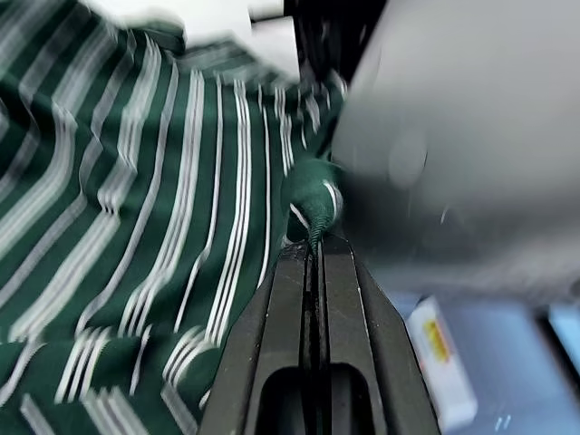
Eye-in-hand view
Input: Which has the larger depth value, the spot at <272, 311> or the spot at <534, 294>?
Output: spot at <534, 294>
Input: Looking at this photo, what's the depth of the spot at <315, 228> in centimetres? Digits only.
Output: 8.8
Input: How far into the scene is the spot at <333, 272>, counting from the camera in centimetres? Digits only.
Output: 7.0
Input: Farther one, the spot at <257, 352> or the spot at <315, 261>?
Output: spot at <315, 261>
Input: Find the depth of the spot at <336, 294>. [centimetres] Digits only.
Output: 6.4
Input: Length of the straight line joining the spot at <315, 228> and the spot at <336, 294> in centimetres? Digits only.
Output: 2.9
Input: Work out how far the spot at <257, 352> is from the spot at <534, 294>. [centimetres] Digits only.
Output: 12.5
